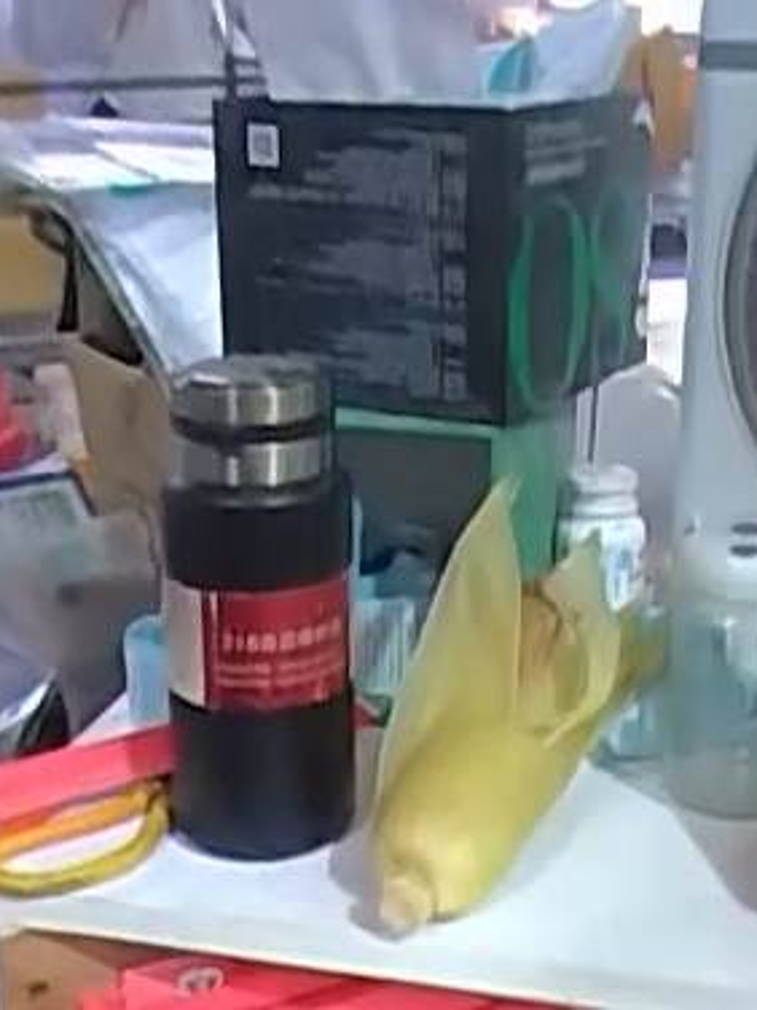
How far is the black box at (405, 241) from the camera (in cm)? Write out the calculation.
Edges: (217, 258), (648, 258)
Physical size ≈ 22.6 cm
Size in pixels = 648 - 217 = 431 px
Focal length ≈ 1590 px
Distance = focal length · physical size / size in pixels = 1590 · 22.6 / 431 = 83.4 cm
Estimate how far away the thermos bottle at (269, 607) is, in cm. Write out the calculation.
Edges: (259, 356), (256, 861)
Physical size ≈ 22.3 cm
Size in pixels = √((259 - 256)² + (861 - 356)²) = 505 px
Distance = focal length · physical size / size in pixels = 1590 · 22.3 / 505 = 70.2 cm
